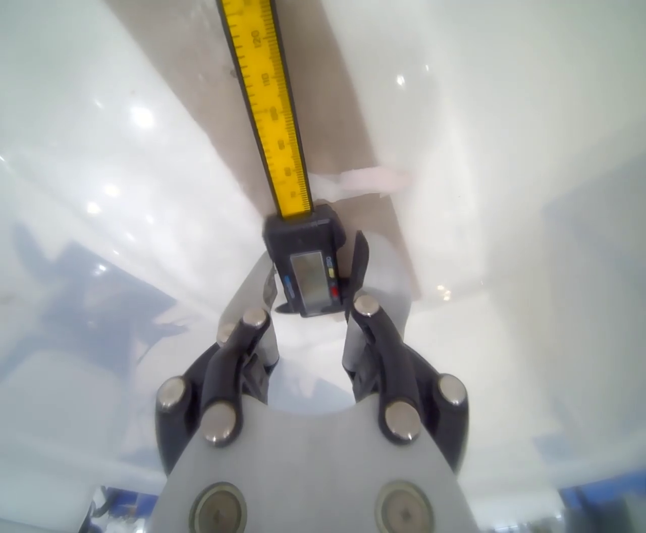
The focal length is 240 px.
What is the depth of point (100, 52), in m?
0.08
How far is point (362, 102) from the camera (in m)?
0.09
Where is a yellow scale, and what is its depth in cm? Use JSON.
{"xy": [250, 24], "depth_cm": 6.2}
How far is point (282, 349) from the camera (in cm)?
20.2
